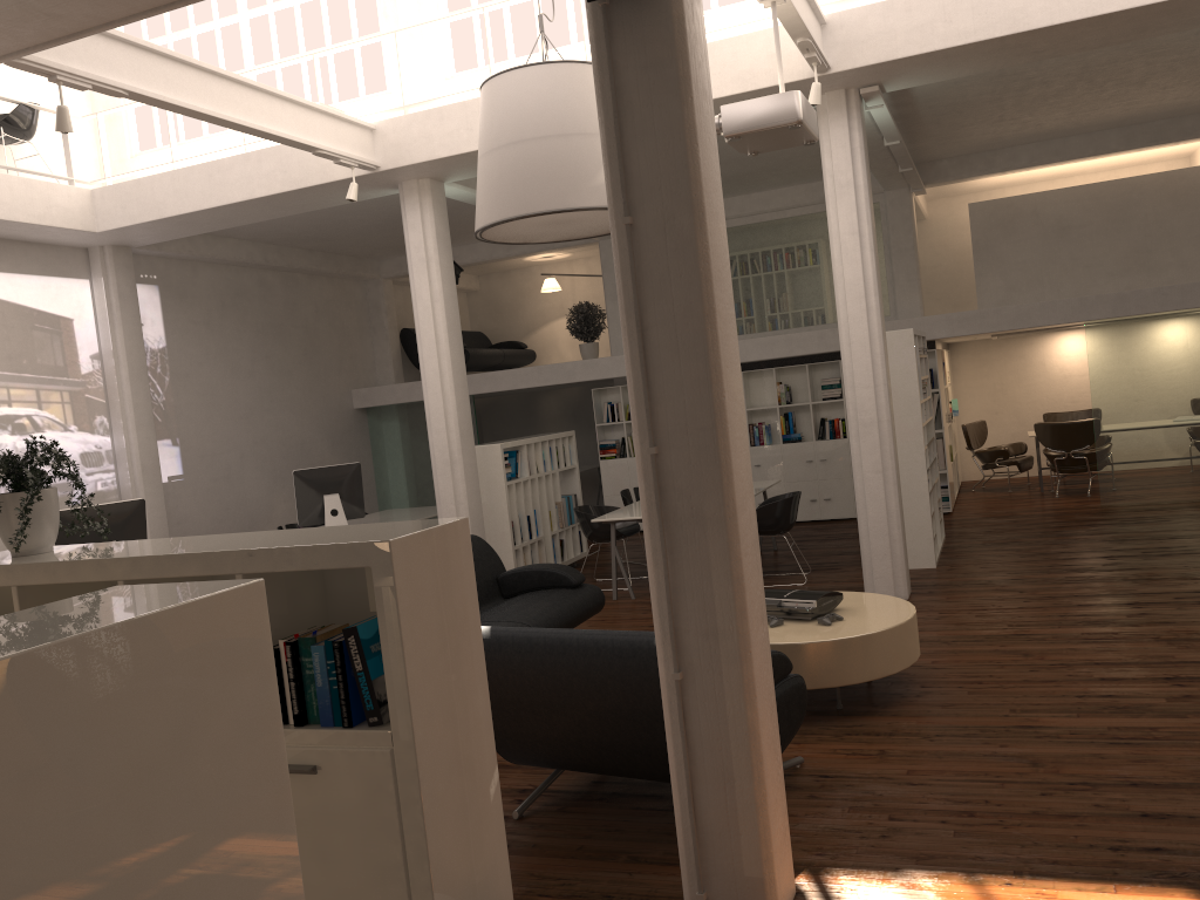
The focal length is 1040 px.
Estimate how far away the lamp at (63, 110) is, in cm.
742.2
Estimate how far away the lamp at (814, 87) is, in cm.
896.9
